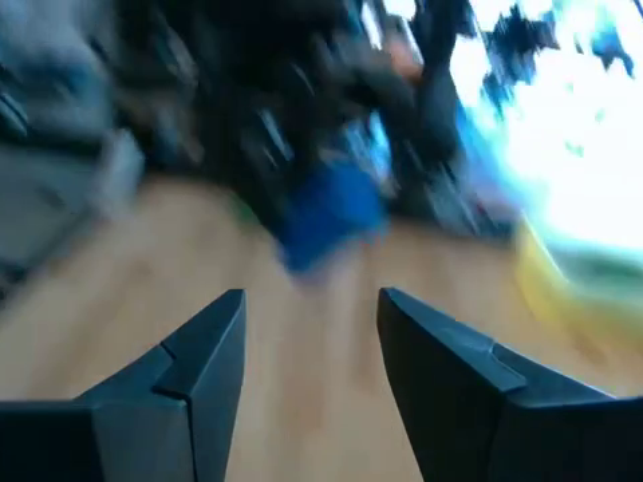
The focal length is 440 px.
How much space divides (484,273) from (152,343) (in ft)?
1.219

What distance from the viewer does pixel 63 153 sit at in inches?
23.40

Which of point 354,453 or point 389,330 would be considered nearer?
point 389,330

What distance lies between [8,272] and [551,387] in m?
0.441

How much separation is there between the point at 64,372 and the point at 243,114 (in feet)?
0.745

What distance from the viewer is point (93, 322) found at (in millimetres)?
347

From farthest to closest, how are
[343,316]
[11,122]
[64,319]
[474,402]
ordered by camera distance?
[11,122] → [343,316] → [64,319] → [474,402]

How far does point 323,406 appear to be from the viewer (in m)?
0.324

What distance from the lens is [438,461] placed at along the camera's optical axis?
0.080 metres

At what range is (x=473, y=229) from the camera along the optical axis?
0.594 metres

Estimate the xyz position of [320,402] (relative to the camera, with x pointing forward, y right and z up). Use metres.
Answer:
(0.327, -0.001, -0.120)

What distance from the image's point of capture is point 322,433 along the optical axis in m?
0.306

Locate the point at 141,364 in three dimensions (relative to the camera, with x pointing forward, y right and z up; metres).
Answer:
(0.066, -0.028, -0.019)

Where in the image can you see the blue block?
[331, 214]

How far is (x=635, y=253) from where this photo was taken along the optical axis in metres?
0.535

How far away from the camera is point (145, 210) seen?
19.80 inches

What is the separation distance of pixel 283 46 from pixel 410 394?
22.0 cm

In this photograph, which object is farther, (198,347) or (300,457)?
(300,457)
